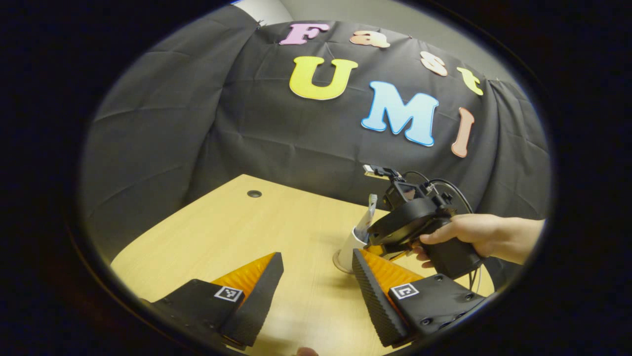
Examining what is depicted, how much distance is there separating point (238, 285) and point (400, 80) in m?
1.144

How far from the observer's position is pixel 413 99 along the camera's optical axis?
2.250ft

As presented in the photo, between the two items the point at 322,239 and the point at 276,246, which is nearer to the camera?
the point at 276,246

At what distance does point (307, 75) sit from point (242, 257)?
101.6cm

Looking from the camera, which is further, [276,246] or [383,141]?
[383,141]

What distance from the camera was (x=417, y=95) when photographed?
0.673m

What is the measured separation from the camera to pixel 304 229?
510mm

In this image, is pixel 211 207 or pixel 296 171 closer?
pixel 211 207

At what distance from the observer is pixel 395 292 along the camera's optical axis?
0.061m

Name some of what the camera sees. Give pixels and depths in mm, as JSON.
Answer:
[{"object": "cup", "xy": [351, 244], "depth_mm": 349}, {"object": "wooden desktop", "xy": [237, 227], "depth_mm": 428}, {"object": "round coaster", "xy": [340, 265], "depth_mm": 367}]

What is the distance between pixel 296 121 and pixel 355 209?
2.013 feet

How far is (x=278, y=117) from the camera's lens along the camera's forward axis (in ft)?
2.649

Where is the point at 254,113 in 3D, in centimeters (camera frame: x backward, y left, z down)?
(-81.1, 36.7, -47.2)

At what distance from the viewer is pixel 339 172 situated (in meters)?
0.856

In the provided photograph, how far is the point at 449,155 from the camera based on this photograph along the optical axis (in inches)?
28.48

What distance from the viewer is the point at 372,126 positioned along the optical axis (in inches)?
30.42

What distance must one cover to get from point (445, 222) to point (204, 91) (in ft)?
4.096

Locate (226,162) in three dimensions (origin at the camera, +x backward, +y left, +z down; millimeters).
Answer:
(-907, 583, -150)
